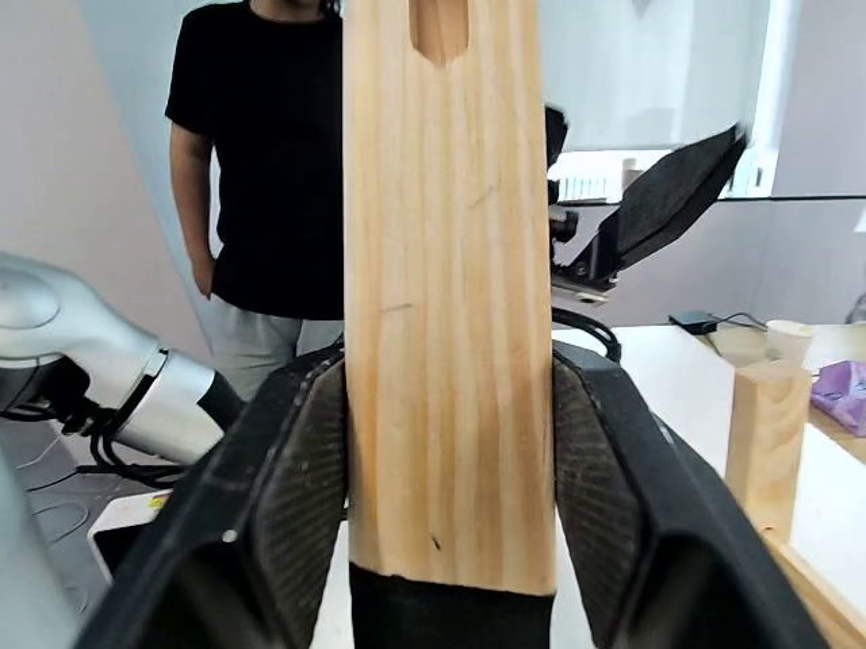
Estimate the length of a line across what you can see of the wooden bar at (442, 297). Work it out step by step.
Actual span: about 4.2 cm
Endpoints: (347, 299), (550, 295)
Apparent span = sqrt((550 - 347)^2 + (299 - 295)^2) = 203 px
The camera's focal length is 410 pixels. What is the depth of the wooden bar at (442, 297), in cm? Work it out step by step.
Distance from the camera = focal length * actual span / apparent span = 410 * 4.2 / 203 = 8.5 cm
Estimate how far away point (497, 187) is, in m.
0.083
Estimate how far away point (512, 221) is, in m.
0.082
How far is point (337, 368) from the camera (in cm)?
8.2
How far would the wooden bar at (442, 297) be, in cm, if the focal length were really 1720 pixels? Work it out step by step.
Distance from the camera = focal length * actual span / apparent span = 1720 * 4.2 / 203 = 35.6 cm
